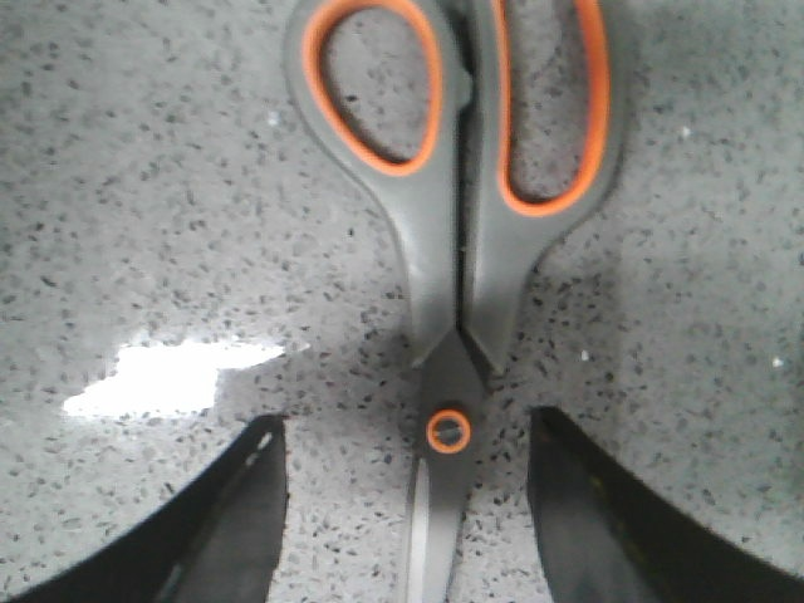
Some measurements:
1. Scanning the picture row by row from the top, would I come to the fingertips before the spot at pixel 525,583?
Yes.
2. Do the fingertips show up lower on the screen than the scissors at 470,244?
Yes.
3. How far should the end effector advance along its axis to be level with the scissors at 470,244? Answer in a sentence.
The fingertips would draw even with the scissors at 470,244 after a forward move of 4.1 centimeters.
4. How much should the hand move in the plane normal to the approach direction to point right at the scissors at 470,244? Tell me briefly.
You'd move 1.5 centimeters to the right and 3.0 centimeters up.
